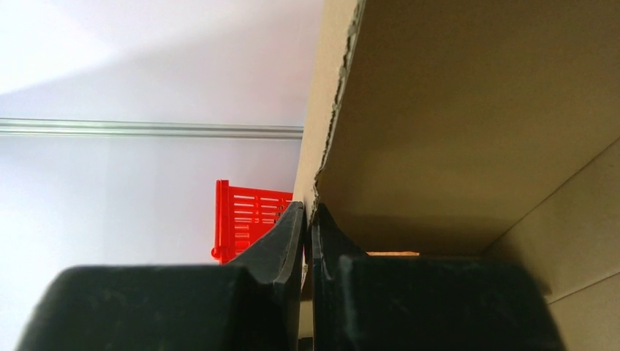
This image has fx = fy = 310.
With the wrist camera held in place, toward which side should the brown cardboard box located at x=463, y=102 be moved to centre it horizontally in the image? Left.
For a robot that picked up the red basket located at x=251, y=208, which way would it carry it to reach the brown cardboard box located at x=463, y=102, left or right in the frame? Right.
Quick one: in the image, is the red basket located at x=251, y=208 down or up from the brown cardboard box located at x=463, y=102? Down.
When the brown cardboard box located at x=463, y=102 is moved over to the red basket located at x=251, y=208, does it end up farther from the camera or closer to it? Farther.
